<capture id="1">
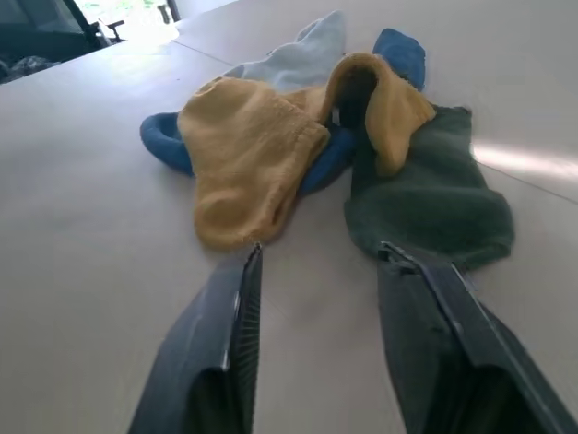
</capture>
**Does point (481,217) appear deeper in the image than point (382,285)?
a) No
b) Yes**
b

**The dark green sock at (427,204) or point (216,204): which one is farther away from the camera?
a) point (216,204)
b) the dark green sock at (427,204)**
a

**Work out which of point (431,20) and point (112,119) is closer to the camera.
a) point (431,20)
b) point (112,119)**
b

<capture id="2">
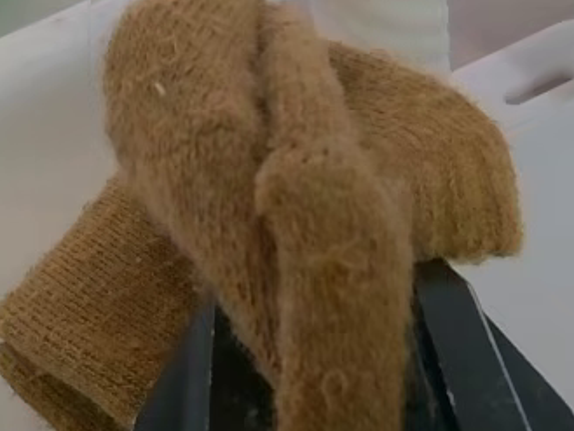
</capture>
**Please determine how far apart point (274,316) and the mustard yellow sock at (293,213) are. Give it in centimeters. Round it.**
1 cm

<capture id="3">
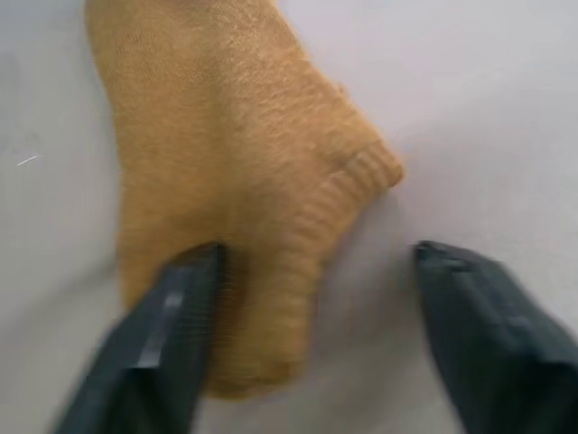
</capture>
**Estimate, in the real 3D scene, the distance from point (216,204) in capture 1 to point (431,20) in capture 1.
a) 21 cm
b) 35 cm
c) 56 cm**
b

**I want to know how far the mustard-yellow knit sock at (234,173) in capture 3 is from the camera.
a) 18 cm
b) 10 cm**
b

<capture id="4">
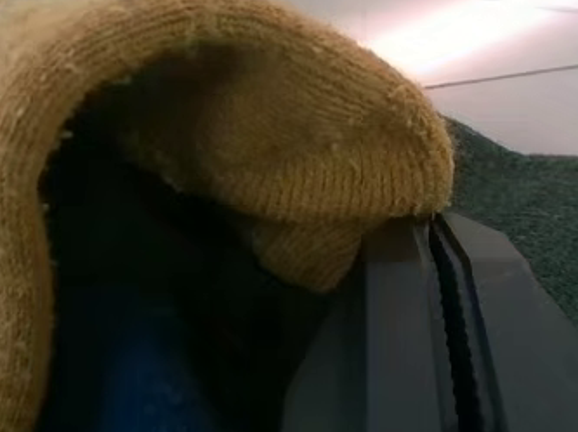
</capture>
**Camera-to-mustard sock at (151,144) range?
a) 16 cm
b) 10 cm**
b

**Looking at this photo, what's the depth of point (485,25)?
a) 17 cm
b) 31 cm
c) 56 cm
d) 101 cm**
a

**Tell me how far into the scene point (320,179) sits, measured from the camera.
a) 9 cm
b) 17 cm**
a

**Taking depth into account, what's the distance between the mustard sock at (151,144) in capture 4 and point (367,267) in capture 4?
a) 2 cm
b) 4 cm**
b

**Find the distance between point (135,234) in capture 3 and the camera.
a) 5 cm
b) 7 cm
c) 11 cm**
c

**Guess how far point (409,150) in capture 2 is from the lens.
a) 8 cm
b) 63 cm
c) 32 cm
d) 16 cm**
a

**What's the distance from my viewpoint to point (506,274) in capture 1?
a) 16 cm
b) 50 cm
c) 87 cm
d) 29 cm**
a

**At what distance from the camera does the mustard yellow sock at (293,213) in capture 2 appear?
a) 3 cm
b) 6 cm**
b

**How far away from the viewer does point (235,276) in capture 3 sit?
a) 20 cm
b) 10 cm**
b

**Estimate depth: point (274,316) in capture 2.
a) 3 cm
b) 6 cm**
b

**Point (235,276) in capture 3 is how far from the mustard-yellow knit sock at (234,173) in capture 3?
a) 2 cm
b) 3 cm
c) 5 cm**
b

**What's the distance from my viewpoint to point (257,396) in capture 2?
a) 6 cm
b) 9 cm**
a

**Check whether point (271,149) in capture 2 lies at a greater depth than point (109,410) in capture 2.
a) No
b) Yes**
a

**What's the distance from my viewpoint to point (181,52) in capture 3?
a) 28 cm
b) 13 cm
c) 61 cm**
b

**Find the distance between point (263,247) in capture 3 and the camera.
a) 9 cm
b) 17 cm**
a

